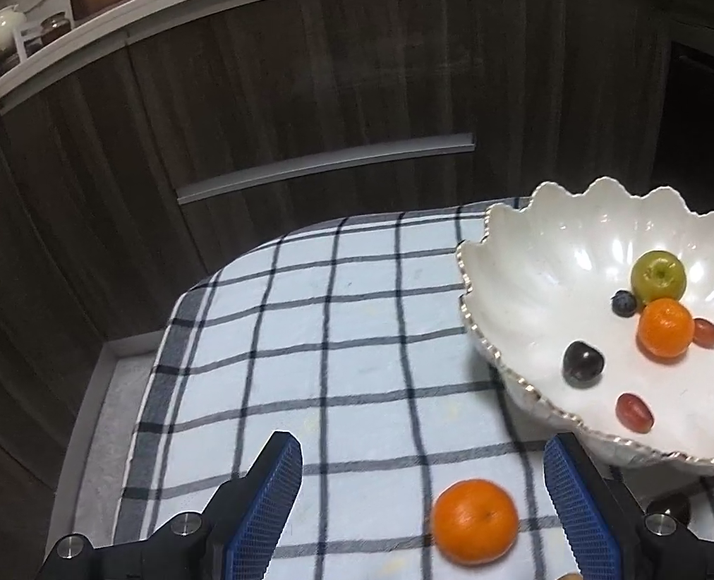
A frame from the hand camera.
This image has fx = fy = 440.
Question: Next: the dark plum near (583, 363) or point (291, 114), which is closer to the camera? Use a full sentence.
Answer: In the comparison between the dark plum near (583, 363) and point (291, 114), the closer to the camera is the dark plum near (583, 363).

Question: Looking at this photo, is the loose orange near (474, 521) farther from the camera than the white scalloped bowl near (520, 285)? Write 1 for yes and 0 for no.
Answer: 0

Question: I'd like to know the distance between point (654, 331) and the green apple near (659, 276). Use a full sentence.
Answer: Measured point to point, point (654, 331) and the green apple near (659, 276) are 0.051m apart.

